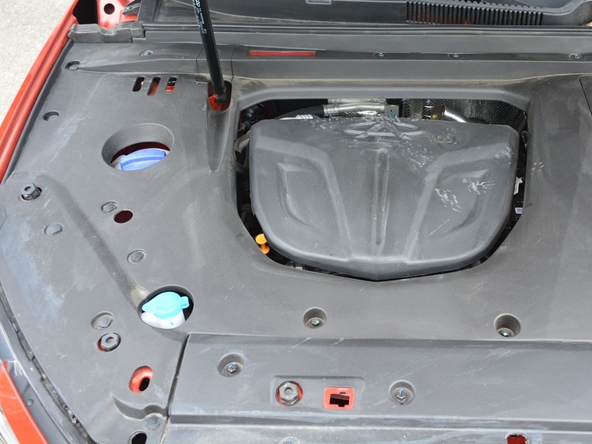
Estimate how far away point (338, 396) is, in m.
0.861
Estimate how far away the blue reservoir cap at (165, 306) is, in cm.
97.4
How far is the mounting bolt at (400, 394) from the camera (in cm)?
87.6
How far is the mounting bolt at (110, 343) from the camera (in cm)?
89.9
